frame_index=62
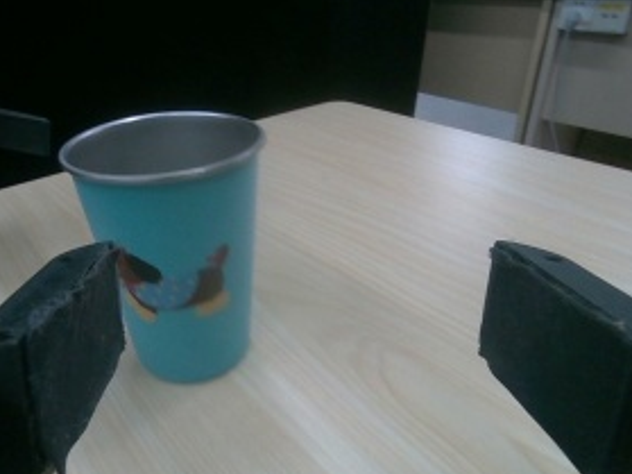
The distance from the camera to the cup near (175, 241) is 18.4 cm.
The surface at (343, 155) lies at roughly 49.9 cm from the camera.
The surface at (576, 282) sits 7.6 cm from the camera.
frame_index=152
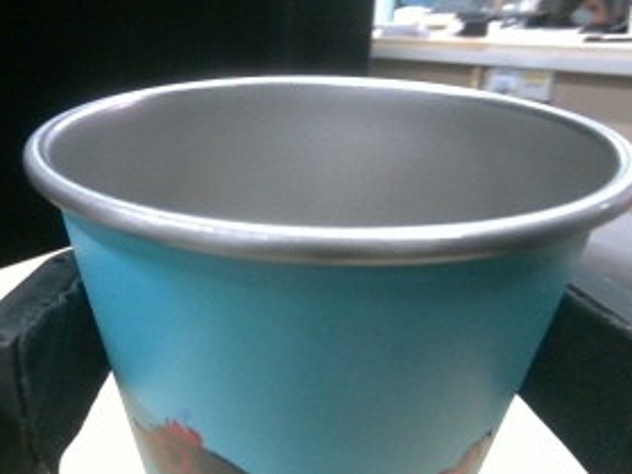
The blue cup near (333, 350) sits 5.2 cm from the camera.
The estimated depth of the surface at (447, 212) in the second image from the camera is 11.3 cm.
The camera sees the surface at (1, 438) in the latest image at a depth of 6.2 cm.
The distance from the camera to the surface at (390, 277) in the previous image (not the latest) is 31.5 cm.
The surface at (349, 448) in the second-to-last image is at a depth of 20.7 cm.
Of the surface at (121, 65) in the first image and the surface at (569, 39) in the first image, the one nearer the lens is the surface at (121, 65) in the first image.
